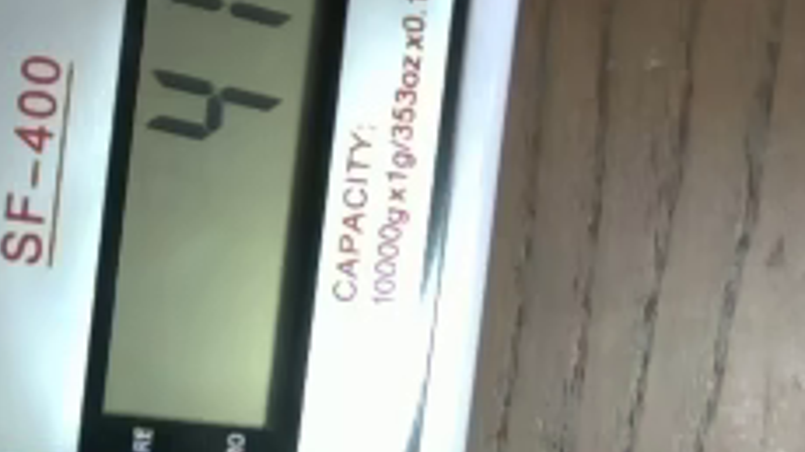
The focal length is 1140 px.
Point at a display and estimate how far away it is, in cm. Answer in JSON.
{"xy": [225, 43], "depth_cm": 12.7}
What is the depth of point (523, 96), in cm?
14.8
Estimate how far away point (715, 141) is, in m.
0.150
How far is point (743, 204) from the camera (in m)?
0.150
